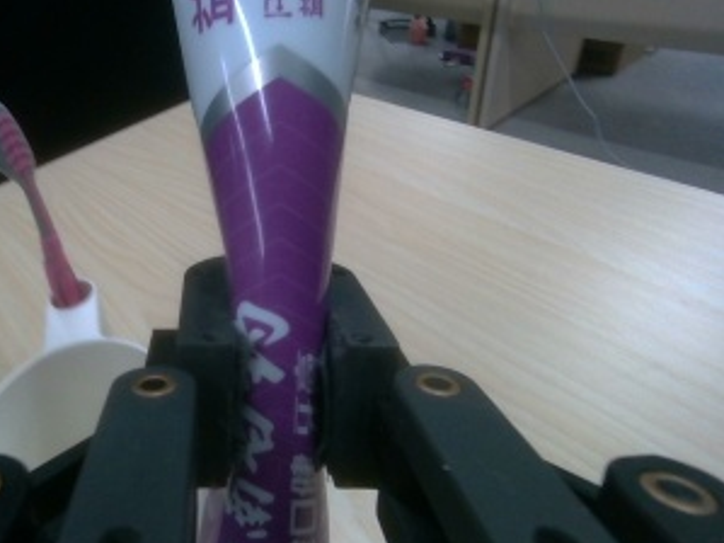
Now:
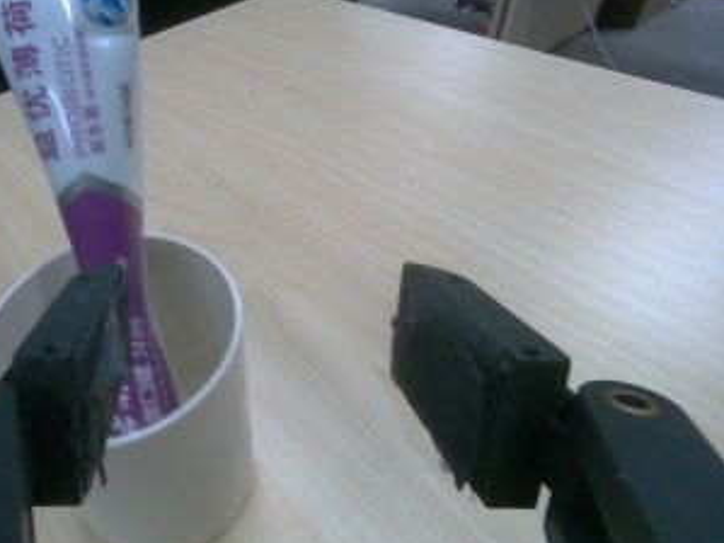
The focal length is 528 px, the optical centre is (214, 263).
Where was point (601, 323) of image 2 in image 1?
[532, 400]
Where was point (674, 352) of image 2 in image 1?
[595, 426]
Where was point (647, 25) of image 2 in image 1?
[627, 71]
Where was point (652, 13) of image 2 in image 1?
[630, 60]
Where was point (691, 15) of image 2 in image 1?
[667, 62]
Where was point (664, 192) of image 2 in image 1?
[595, 269]
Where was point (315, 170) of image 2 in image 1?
hidden
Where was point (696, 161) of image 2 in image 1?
[624, 238]
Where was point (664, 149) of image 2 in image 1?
[597, 226]
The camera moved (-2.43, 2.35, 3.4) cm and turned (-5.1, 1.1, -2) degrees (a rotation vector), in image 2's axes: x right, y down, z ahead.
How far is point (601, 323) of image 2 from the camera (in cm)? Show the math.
In image 1: (532, 400)
Lens distortion: small
Corrected for the turn = (532, 400) rotated by (5.1, -1.1, 2) degrees = (508, 360)
Shift in x = 508 - 601 = -93 px
Pixels from centre = 508 - 214 = 294 px
Depth = (focal length * move right - pixels from centre * move ahead) / shift = (528 * (-2.43) - 294 * 3.4) / (-93) = (-1283.04 - 999.6) / (-93) = -2282.64 / (-93) = 24.5 cm
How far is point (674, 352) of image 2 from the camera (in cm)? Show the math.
In image 1: (595, 426)
Lens distortion: small
Corrected for the turn = (595, 426) rotated by (5.1, -1.1, 2) degrees = (566, 386)
Shift in x = 566 - 674 = -108 px
Pixels from centre = 566 - 214 = 352 px
Depth = (focal length * move right - pixels from centre * move ahead) / shift = (528 * (-2.43) - 352 * 3.4) / (-108) = (-1283.04 - 1196.8) / (-108) = -2479.84 / (-108) = 23.0 cm
